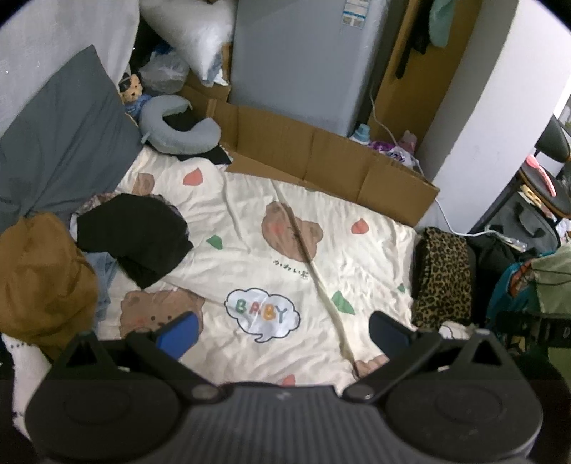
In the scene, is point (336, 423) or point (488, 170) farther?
point (488, 170)

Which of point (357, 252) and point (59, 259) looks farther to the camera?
point (357, 252)

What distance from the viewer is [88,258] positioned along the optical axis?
47.5 centimetres

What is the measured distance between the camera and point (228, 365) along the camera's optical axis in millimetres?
529

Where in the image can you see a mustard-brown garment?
(43, 275)

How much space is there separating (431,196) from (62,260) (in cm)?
95.9

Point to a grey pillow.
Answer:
[61,136]

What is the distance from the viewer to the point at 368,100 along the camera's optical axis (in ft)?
2.91

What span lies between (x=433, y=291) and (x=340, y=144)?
0.52 m

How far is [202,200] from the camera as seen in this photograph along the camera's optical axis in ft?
2.54

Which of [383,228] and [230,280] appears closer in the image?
[230,280]

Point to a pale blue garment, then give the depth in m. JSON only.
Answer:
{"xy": [104, 275], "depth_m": 0.483}

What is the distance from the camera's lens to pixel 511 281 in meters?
0.55

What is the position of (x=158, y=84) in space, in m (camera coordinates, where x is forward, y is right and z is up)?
(0.688, -0.425, 0.570)

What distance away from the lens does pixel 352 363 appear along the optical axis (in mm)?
566

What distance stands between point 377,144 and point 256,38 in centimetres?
52.4

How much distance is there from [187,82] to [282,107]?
1.165 feet

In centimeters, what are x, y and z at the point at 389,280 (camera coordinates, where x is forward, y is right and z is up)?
(70.7, 29.6, -7.8)

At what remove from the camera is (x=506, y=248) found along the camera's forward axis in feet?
2.36

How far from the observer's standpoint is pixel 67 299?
1.211ft
